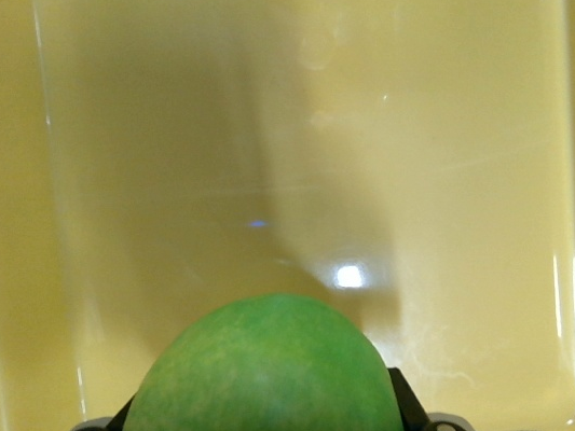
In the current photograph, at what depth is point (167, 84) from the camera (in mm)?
168

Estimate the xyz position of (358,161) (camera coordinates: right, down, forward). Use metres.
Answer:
(0.029, -0.022, 0.172)

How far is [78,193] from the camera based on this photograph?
0.550 feet

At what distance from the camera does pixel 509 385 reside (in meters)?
0.176

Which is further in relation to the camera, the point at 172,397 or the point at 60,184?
the point at 60,184

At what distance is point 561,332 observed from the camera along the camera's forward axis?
6.97 inches

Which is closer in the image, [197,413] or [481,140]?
[197,413]

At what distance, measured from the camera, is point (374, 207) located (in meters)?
0.173

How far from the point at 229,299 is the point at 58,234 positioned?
0.070 m

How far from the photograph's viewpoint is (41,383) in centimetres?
14.7

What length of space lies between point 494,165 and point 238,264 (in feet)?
0.379

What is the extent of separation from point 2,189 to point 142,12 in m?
0.084

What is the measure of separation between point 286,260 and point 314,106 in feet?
0.210

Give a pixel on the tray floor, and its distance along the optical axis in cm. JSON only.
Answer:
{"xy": [315, 163], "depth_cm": 17.1}

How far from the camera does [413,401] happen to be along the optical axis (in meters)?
0.121

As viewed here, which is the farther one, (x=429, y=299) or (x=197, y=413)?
(x=429, y=299)

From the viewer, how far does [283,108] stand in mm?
170

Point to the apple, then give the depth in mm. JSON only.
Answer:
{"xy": [267, 367], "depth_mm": 102}

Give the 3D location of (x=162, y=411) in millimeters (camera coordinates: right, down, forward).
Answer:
(-31, 48, 102)
